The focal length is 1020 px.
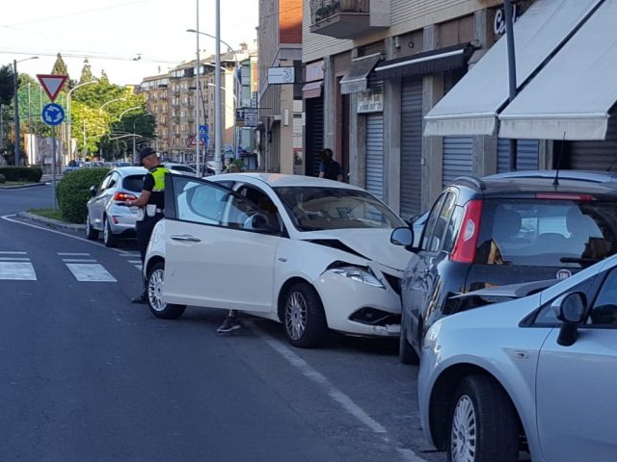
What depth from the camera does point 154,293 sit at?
1152cm

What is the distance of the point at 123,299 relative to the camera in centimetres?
1304

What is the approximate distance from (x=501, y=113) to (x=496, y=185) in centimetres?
642

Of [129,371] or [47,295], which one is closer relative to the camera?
[129,371]

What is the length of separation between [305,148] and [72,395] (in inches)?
943

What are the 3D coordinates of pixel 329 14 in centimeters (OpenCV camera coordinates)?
(48, -505, 2379)

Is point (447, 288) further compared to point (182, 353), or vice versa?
point (182, 353)

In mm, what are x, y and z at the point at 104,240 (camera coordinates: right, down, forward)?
(-4315, 194, 21677)

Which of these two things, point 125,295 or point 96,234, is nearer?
point 125,295

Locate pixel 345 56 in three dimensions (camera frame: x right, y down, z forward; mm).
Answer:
(980, -4619, 26891)

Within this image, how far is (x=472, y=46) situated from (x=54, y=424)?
42.8 ft

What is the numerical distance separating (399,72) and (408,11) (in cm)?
140

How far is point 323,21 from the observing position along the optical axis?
24.0 metres

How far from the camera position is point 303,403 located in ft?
24.8

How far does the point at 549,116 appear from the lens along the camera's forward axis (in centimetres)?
1181

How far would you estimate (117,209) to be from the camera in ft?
66.2

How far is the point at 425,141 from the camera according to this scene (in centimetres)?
2083

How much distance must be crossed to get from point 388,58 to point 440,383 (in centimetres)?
1830

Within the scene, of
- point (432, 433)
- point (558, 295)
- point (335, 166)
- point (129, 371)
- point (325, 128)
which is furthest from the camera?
point (325, 128)

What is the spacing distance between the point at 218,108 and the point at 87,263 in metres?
19.6

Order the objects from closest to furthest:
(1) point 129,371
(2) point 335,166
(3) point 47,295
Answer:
1. (1) point 129,371
2. (3) point 47,295
3. (2) point 335,166

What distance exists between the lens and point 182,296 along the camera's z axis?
10797 mm

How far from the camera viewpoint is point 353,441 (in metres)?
6.57
